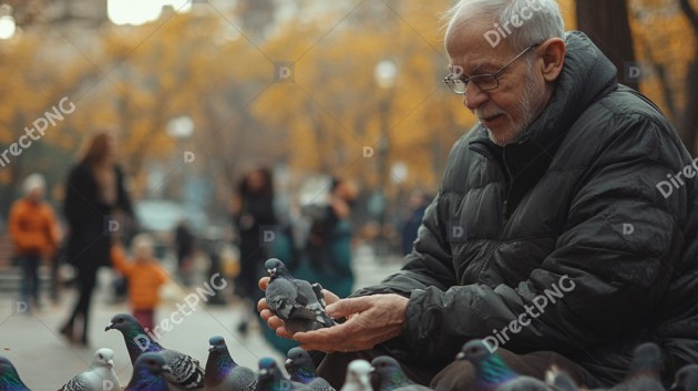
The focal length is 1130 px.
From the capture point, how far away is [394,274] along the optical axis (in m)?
4.39

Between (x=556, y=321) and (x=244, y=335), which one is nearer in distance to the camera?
(x=556, y=321)

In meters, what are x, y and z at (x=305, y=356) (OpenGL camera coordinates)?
(-0.16, -0.59, -4.14)

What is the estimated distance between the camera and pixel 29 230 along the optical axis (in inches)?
630

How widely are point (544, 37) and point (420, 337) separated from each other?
43.8 inches

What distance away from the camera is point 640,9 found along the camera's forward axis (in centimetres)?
1846

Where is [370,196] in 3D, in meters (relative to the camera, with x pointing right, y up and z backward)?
(1.13, -0.06, -59.34)

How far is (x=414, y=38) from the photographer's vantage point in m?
42.3

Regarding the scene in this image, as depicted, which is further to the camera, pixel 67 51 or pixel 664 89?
pixel 67 51

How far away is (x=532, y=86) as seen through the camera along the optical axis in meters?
3.87

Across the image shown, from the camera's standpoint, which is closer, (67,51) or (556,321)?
(556,321)

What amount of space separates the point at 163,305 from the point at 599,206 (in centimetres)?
1878

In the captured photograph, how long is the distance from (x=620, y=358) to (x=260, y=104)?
45460 mm

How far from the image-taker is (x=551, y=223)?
12.2 ft

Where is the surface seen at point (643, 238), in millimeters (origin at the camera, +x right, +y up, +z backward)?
(867, -127, -3358)

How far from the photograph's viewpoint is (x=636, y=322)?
3489 millimetres

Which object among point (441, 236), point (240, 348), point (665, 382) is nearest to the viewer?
point (665, 382)

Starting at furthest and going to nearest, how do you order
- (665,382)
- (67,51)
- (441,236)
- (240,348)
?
(67,51) > (240,348) > (441,236) > (665,382)

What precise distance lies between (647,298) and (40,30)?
77.9ft

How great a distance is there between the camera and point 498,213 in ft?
13.0

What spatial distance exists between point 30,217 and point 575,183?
44.7ft

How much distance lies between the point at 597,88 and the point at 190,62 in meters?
37.1

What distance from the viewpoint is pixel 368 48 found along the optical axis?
46.7m
